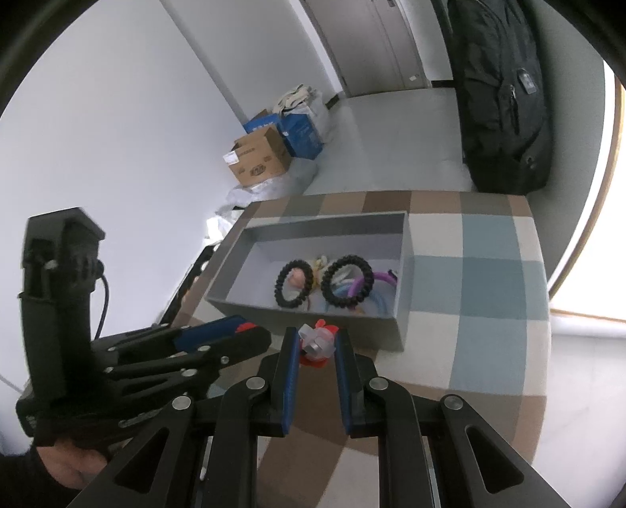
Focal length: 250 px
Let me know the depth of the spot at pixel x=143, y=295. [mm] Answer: 883 mm
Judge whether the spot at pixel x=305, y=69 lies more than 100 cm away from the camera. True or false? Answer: true
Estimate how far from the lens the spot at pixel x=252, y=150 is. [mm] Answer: 1065 mm
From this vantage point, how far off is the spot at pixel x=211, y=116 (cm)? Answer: 106.2 cm
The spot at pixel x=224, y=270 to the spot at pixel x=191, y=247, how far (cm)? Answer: 97.1 cm
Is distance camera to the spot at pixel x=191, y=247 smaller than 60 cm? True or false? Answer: false
